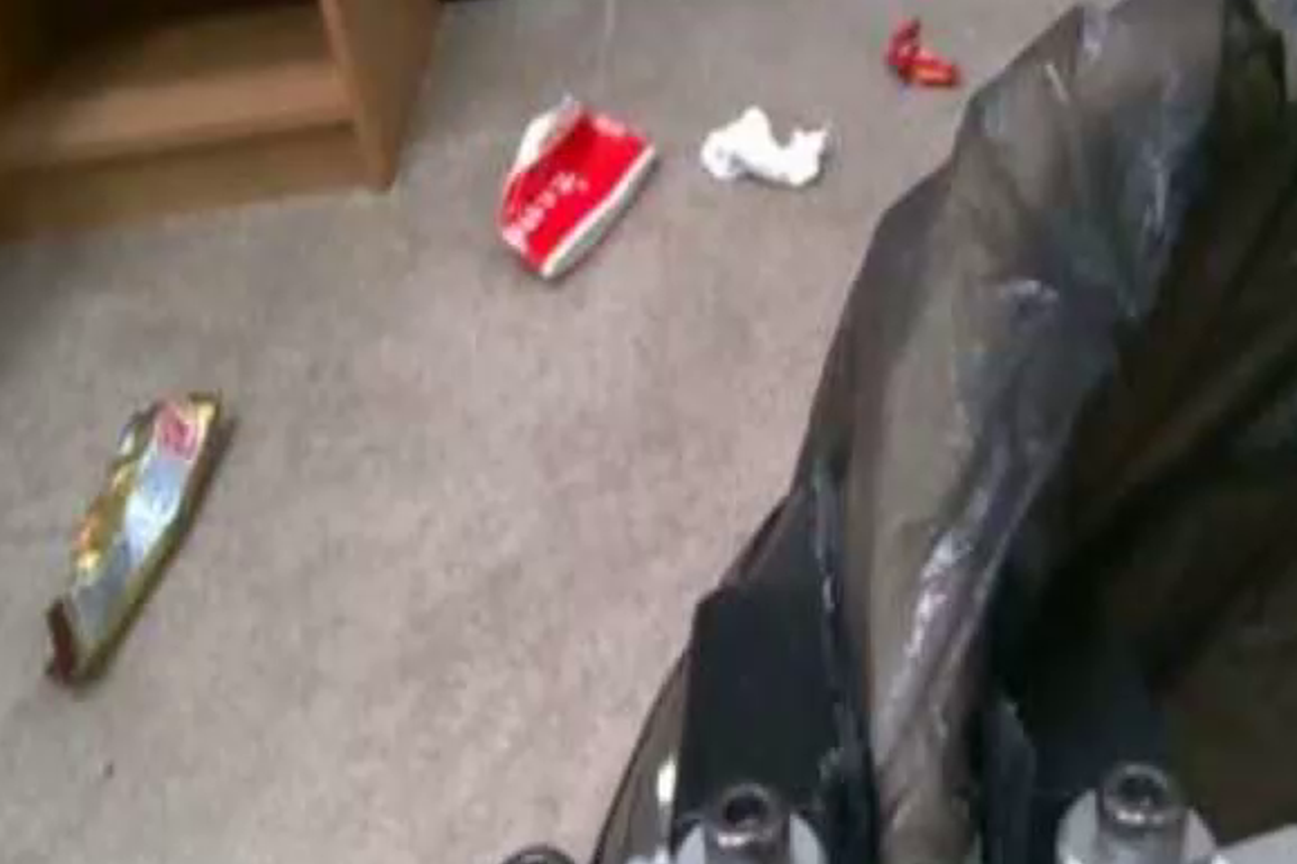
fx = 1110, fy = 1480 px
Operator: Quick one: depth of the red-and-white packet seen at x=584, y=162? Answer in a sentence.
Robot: Seen from the camera, the red-and-white packet seen at x=584, y=162 lies at a depth of 38.0in.
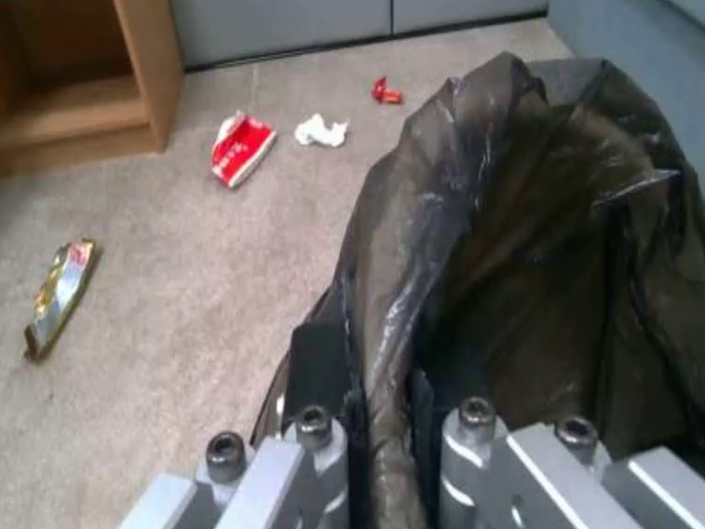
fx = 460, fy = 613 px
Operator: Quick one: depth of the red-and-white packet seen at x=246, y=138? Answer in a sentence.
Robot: Seen from the camera, the red-and-white packet seen at x=246, y=138 lies at a depth of 37.7in.
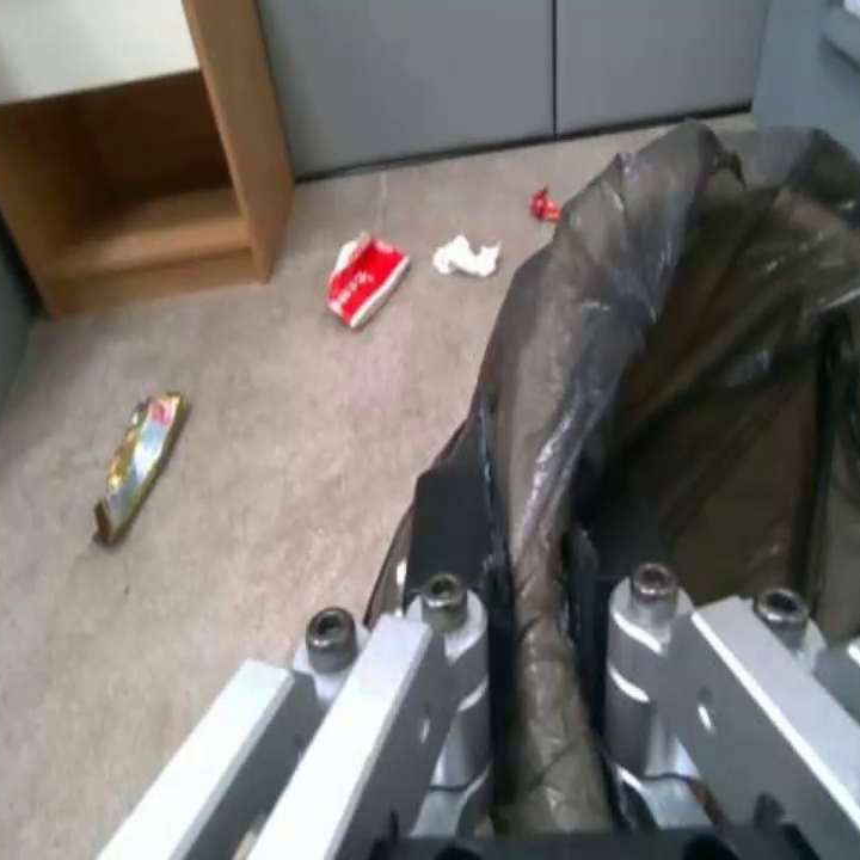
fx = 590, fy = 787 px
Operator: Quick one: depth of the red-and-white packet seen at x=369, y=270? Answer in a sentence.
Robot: Seen from the camera, the red-and-white packet seen at x=369, y=270 lies at a depth of 38.3in.
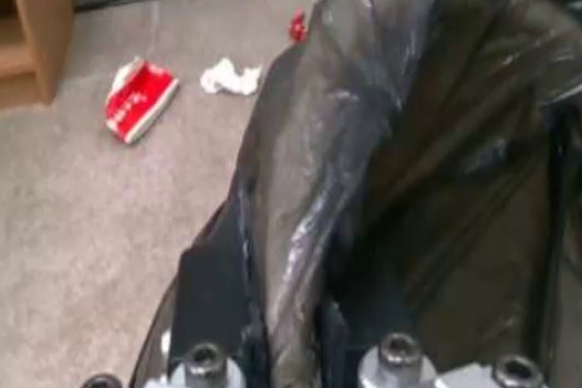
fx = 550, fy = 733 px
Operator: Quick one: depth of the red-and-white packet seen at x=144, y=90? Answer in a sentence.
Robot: Seen from the camera, the red-and-white packet seen at x=144, y=90 lies at a depth of 39.0in.
